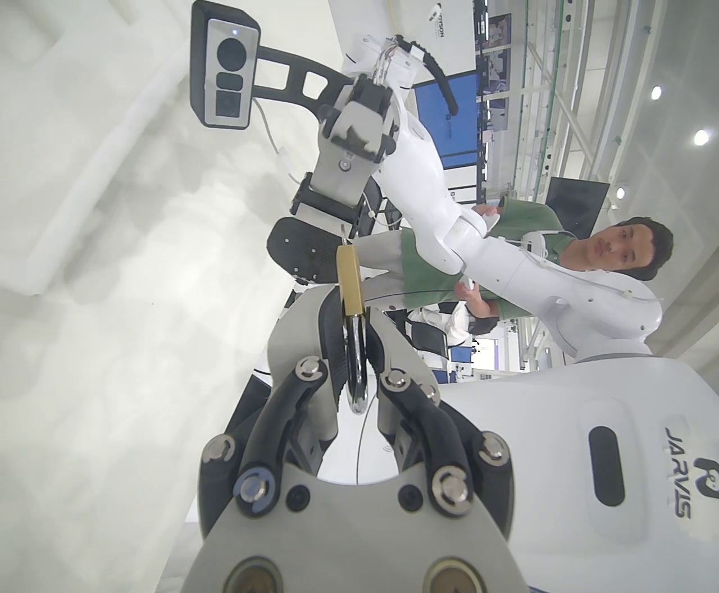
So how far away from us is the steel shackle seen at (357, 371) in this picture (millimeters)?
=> Looks like 109 mm.
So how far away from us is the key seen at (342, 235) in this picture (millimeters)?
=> Looks like 219 mm.
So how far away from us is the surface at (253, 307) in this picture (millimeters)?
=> Looks like 410 mm.
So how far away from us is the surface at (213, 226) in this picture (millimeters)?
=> Looks like 335 mm.
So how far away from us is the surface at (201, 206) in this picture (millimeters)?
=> Looks like 318 mm.
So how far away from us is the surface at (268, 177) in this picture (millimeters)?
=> Looks like 422 mm.
